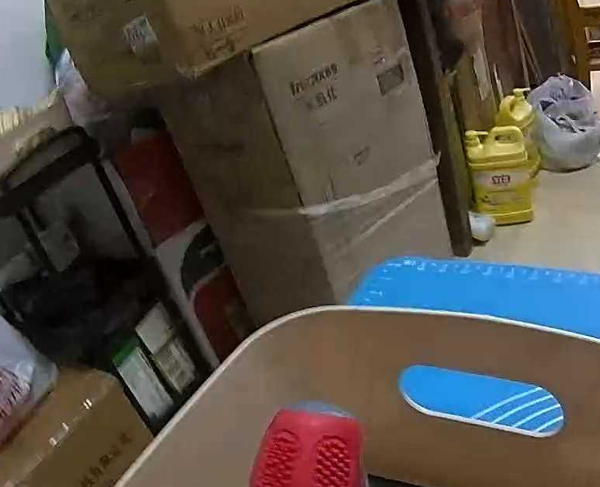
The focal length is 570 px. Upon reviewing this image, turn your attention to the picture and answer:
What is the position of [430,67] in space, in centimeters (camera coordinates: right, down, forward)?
(25.4, -36.2, 111.7)

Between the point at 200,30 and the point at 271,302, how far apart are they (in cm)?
54.2

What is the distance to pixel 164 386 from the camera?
109.1 centimetres

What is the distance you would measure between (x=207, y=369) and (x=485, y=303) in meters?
0.844

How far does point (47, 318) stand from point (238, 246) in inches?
14.95

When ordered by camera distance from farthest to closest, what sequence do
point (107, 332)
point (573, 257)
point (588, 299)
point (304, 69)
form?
1. point (573, 257)
2. point (107, 332)
3. point (304, 69)
4. point (588, 299)

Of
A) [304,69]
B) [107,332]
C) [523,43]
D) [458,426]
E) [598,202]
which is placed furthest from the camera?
[523,43]

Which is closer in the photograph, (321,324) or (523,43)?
(321,324)

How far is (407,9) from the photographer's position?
1.068 m

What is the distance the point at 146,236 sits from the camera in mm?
1027

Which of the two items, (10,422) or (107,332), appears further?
(107,332)

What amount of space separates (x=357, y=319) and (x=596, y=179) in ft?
4.916

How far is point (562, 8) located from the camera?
5.261ft

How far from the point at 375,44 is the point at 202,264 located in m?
0.520

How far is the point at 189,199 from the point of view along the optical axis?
107.3 centimetres

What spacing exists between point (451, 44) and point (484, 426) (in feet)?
3.856

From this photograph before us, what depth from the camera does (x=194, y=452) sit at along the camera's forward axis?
0.788 feet

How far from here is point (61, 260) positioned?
41.73 inches

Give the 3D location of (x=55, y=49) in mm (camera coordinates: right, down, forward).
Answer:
(-543, -468, 1204)

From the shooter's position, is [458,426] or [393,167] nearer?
[458,426]

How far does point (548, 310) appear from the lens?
40.1 cm

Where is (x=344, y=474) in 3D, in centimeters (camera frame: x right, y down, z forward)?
(0.9, 4.9, 11.7)

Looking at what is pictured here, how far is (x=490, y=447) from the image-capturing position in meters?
0.256
